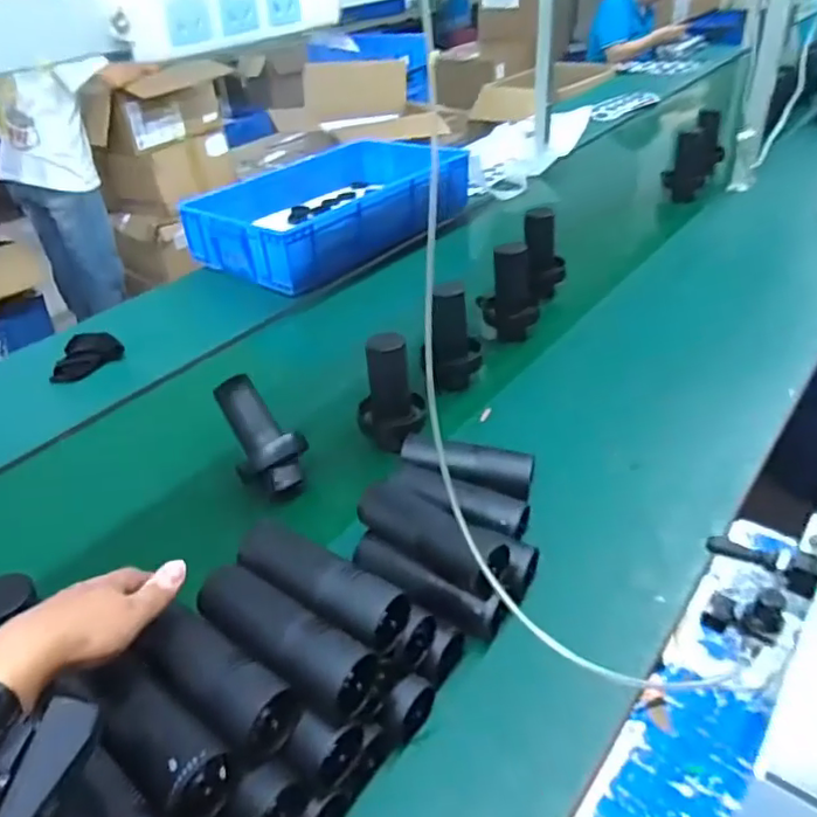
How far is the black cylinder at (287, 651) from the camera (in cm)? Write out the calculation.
Edge pixels: (201, 587), (367, 697)
Actual size ≈ 16.3 cm
Size in pixels = √((367 - 201)² + (697 - 587)²) = 199 px
Focal length ≈ 650 px
Distance = focal length × actual size / size in pixels = 650 × 16.3 / 199 = 53.2 cm
